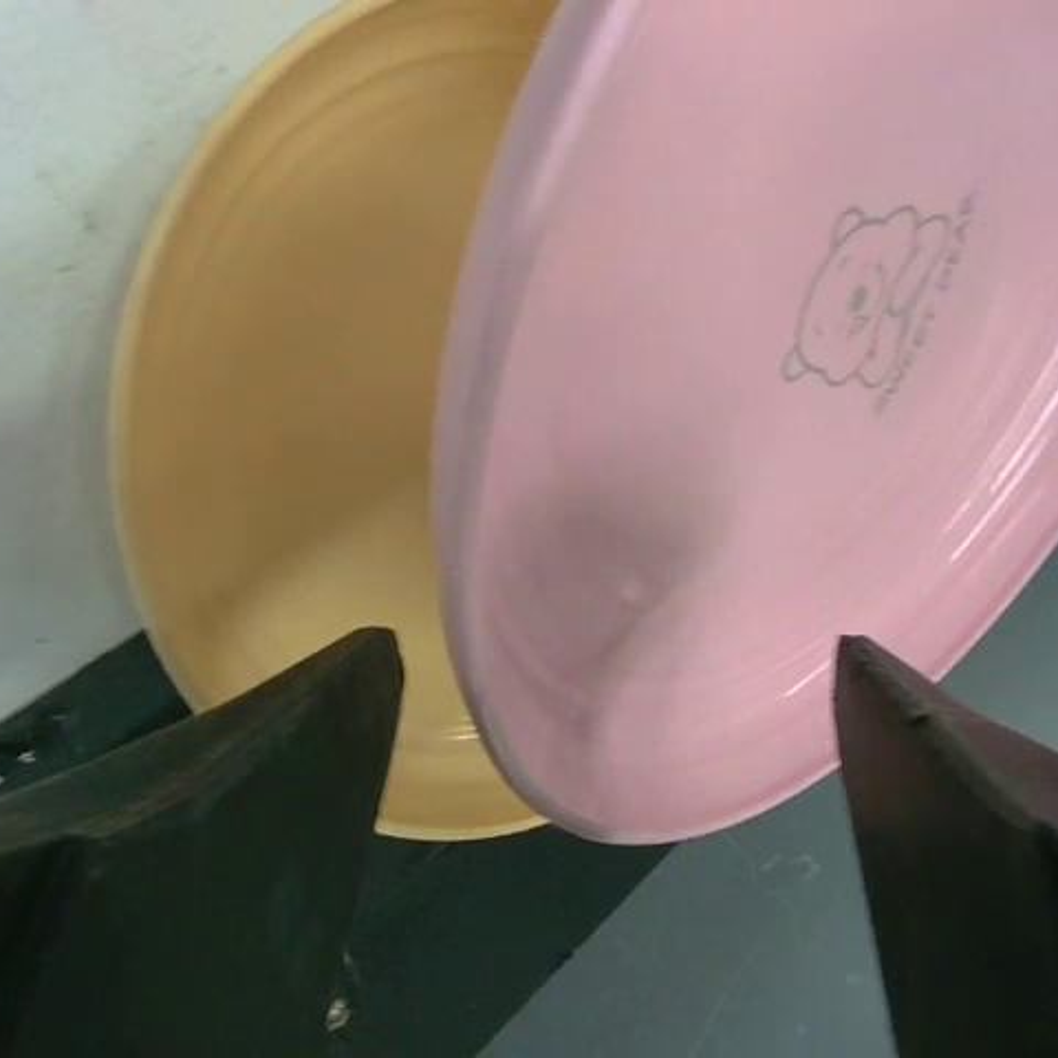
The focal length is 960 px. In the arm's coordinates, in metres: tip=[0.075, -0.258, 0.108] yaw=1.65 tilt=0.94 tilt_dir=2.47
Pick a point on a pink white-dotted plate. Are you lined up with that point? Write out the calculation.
Pink white-dotted plate: pixel (862, 219)
Spot straight below the gripper: (593, 640)
Error right in the picture ≈ 0.044 m
Error up in the picture ≈ 0.065 m
Picture right, in the arm's axes = (cos(yaw), sin(yaw)) = (cos(1.65), sin(1.65)) = (-0.079, 0.997)
Picture up, in the arm's axes = (-sin(yaw), cos(yaw)) = (-0.997, -0.079)
Move = error right × picture right + error up × picture up = 0.044 × (-0.079, 0.997) + 0.065 × (-0.997, -0.079) = (-0.068, 0.039) m
Goal = tip + move = (0.075, -0.258) + (-0.068, 0.039) = (0.007, -0.219) m
Distance to move = √((-0.068)² + 0.039²) = 0.078 m
Lined up (within 0.02 m)? 0.078 ≥ 0.02, so no
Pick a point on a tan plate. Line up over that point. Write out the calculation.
Tan plate: pixel (298, 265)
Spot straight below the gripper: (593, 640)
Error right in the picture ≈ -0.008 m
Error up in the picture ≈ 0.059 m
Picture right, in the arm's axes = (cos(yaw), sin(yaw)) = (cos(1.65), sin(1.65)) = (-0.079, 0.997)
Picture up, in the arm's axes = (-sin(yaw), cos(yaw)) = (-0.997, -0.079)
Move = error right × picture right + error up × picture up = -0.008 × (-0.079, 0.997) + 0.059 × (-0.997, -0.079) = (-0.058, -0.013) m
Goal = tip + move = (0.075, -0.258) + (-0.058, -0.013) = (0.017, -0.271) m
Distance to move = √((-0.058)² + (-0.013)²) = 0.059 m
Lined up before moving (within 0.02 m)? 0.059 ≥ 0.02, so no
